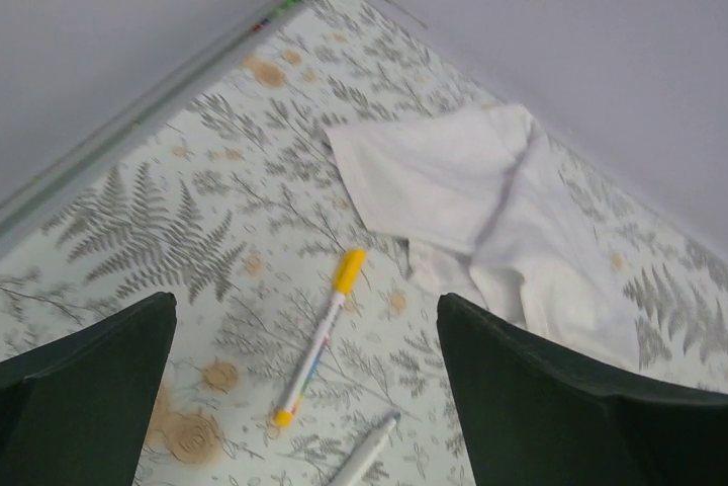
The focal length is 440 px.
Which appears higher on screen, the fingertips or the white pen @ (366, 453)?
the fingertips
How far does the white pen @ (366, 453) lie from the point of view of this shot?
approx. 28.5 cm
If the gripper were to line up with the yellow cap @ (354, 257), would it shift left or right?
right
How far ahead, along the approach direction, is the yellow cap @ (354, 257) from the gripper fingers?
approx. 13.0 cm
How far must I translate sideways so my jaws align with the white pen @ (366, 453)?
3.7 cm right
